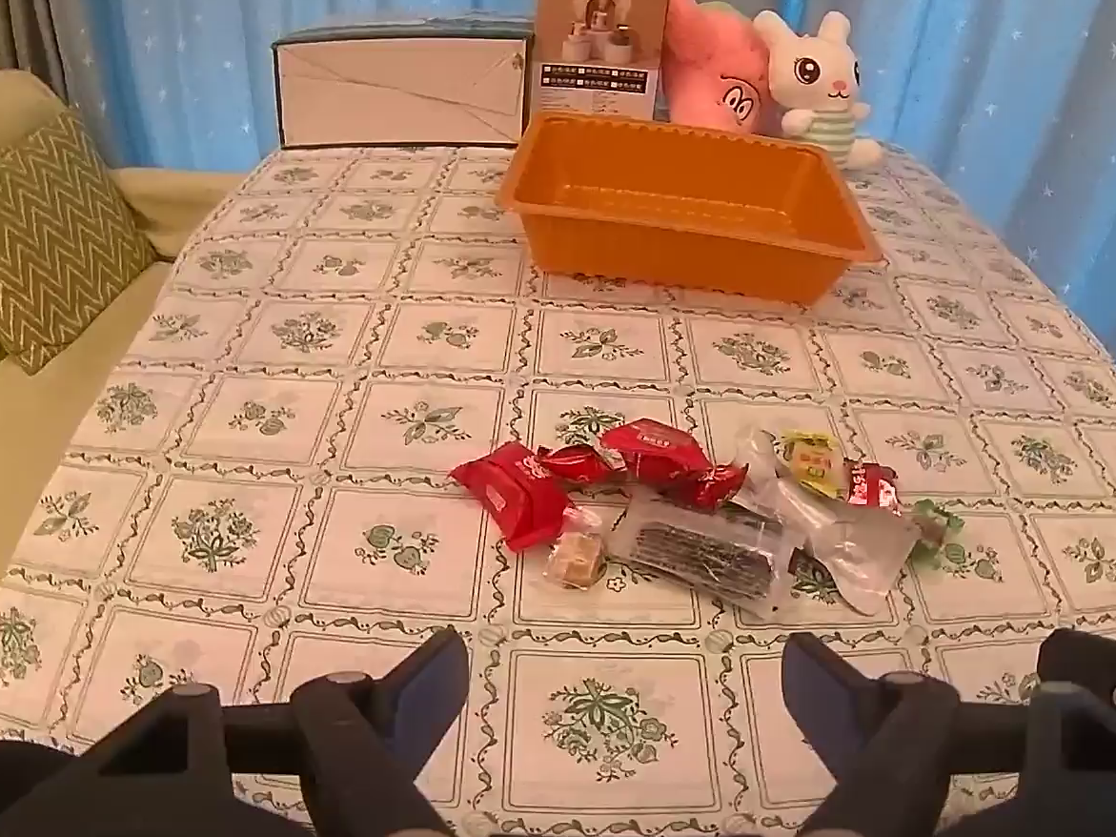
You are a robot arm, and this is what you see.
Measured along its longest side, the red packet @ (x=519, y=494) is about 0.053 m.
The depth of the orange plastic tray is 0.462 m.
The red packet @ (x=519, y=494) is approximately 0.035 m in width.
